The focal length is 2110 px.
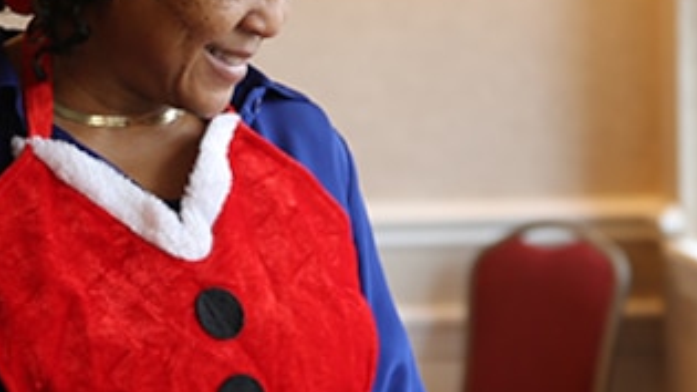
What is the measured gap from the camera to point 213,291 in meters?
1.77

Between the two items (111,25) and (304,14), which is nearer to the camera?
(111,25)

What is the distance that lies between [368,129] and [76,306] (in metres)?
3.58

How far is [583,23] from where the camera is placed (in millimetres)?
5283

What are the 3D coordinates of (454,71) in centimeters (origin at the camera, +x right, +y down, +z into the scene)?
(26, -31, 529)

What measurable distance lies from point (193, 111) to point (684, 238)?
337 centimetres

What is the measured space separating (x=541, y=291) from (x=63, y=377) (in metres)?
3.39

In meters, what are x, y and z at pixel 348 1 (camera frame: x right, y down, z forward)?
(0.00, -0.48, 5.25)

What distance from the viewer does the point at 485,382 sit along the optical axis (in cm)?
504

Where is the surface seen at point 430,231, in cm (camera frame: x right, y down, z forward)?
(20, 9, 528)

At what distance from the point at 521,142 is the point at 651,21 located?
437 millimetres

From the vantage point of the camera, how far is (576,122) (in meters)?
5.32

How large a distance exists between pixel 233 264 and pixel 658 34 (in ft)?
11.9

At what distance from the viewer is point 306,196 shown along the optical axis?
1891mm

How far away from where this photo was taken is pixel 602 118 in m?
5.32

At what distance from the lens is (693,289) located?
4896mm

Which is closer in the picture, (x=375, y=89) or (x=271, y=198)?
(x=271, y=198)

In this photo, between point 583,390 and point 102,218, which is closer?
point 102,218

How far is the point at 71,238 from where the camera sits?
5.75 feet

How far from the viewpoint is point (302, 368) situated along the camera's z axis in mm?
1791

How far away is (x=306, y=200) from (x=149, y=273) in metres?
0.20
